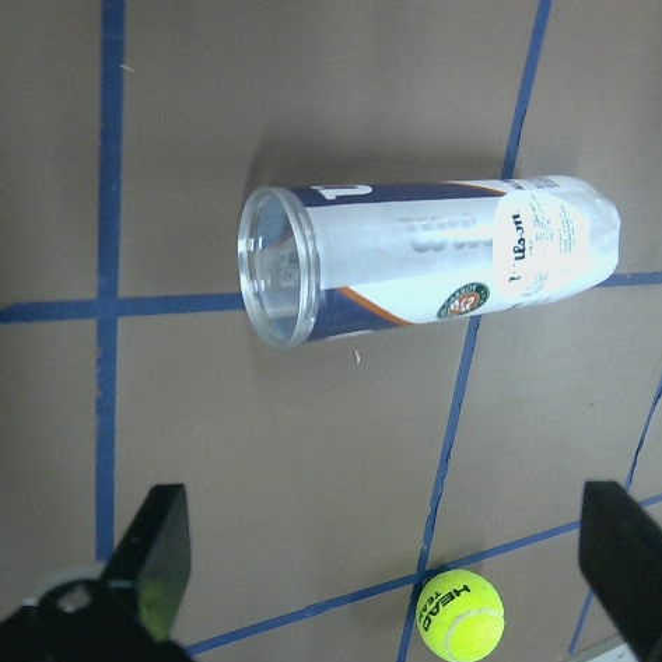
How far left or right, up or down, and forward or back must the fingertips move to reach the can near x=423, y=258? (in millimeters) No need to be exact. Spell it out.
=> right twenty-six millimetres; up forty-two millimetres; forward one hundred sixty-four millimetres
